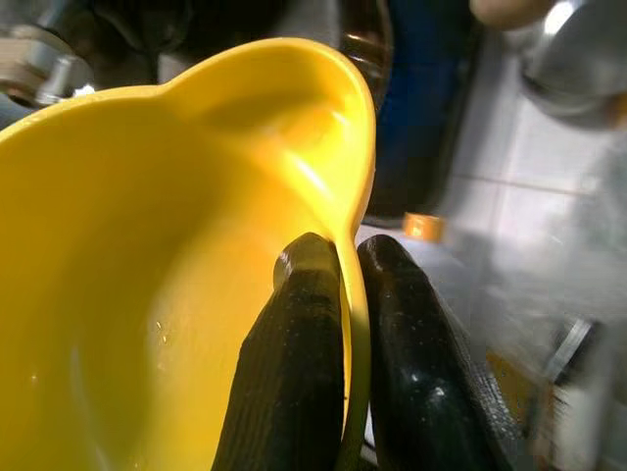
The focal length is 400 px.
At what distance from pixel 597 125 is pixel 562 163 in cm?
4.8

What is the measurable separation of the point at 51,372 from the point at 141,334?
0.091 feet

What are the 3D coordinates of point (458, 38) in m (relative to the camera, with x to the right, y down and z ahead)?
(0.141, -0.188, 0.392)

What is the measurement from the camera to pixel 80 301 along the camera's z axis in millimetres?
127

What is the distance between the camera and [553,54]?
1.198 feet

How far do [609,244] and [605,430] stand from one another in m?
0.187

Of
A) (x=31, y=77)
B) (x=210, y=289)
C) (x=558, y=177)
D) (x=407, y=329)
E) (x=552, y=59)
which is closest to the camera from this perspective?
(x=407, y=329)

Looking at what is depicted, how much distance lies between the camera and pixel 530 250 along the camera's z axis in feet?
1.420

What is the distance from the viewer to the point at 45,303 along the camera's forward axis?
0.399ft

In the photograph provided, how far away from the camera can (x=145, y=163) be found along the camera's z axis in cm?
11.8

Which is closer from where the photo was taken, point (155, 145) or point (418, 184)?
point (155, 145)

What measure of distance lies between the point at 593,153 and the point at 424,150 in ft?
0.594

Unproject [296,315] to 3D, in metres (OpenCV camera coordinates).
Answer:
(-0.003, 0.014, 0.063)

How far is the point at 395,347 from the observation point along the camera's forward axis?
6.1cm

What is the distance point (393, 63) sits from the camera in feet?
1.263

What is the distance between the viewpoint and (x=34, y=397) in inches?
4.65

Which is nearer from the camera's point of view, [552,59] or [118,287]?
[118,287]

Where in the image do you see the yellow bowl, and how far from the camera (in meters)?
(176, 265), 0.133 meters
